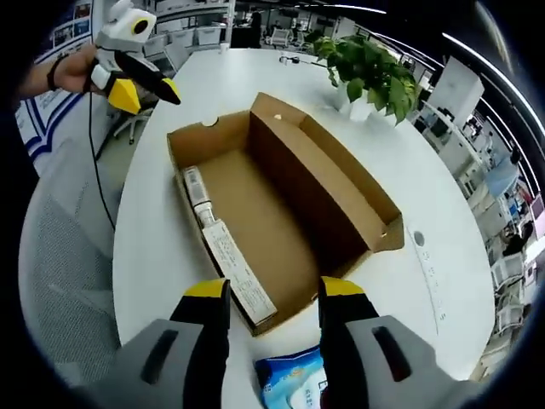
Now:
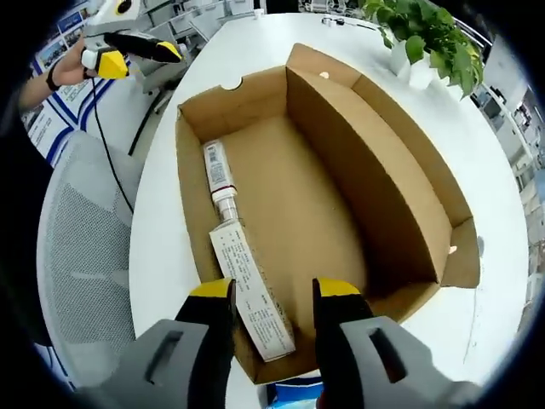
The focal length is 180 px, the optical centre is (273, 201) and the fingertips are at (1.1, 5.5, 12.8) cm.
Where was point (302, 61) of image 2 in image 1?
[262, 107]
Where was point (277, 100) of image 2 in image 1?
[241, 137]
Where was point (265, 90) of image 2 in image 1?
[233, 128]
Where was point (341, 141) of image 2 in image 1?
[290, 168]
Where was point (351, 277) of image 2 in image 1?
[303, 262]
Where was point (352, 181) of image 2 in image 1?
[298, 195]
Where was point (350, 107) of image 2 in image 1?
[296, 142]
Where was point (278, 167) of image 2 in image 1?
[243, 188]
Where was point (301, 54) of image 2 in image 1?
[262, 102]
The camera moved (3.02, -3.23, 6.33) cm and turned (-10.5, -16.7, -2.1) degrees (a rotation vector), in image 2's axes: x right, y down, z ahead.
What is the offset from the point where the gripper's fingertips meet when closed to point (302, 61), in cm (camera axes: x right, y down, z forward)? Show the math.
Match in image 1: (262, 107)
Lens distortion: too large to triangulate
Depth ≈ 18.7 cm
Right of the camera ≈ 4.0 cm
Down from the camera ≈ -19.0 cm
From the fingertips = (right, down, depth) - fingertips = (4.0, -19.0, 18.7) - (1.1, 5.5, 12.8) = (2.9, -24.5, 5.9) cm
Is that point where the fingertips would close? no
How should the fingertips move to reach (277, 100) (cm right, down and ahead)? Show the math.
Match in image 1: (241, 137)
Lens distortion: too large to triangulate
Depth ≈ 23.1 cm
Right of the camera ≈ 0.6 cm
Down from the camera ≈ -14.6 cm
From the fingertips = (right, down, depth) - fingertips = (0.6, -14.6, 23.1) - (1.1, 5.5, 12.8) = (-0.5, -20.1, 10.3) cm
Is that point where the fingertips would close? no
